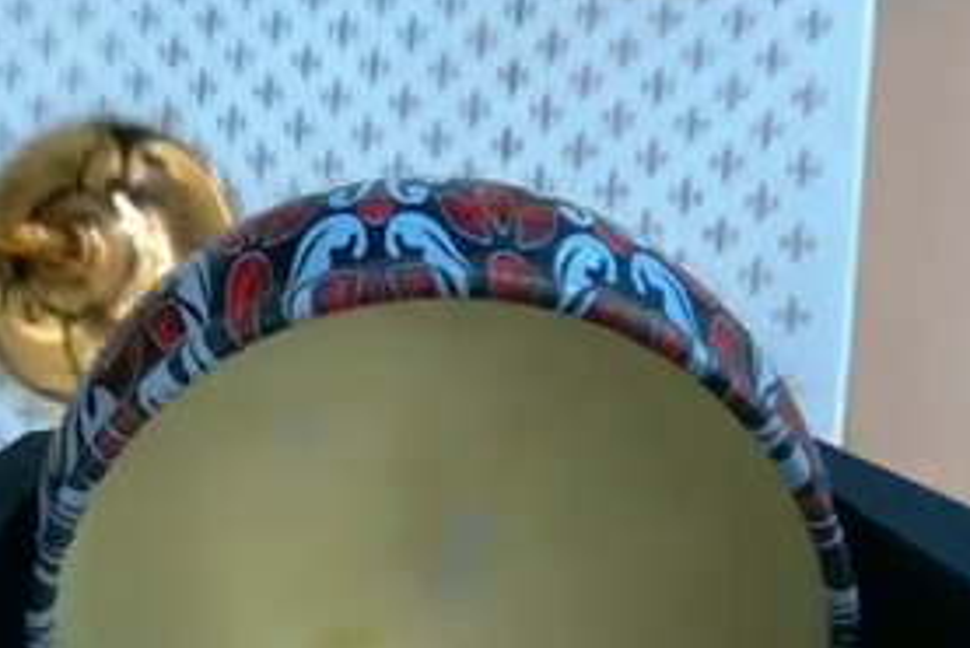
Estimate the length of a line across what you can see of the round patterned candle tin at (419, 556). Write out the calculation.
True size ~ 5.8 cm
Endpoints: (36, 556), (845, 556)
Size in pixels = 845 - 36 = 809 px
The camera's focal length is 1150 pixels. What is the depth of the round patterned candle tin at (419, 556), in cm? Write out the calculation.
Distance from the camera = focal length * true size / size in pixels = 1150 * 5.8 / 809 = 8.2 cm
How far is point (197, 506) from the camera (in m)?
0.09
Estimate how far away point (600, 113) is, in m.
0.25
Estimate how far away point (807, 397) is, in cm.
23.7
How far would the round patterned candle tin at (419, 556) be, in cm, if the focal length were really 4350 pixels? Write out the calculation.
Distance from the camera = focal length * true size / size in pixels = 4350 * 5.8 / 809 = 31.2 cm
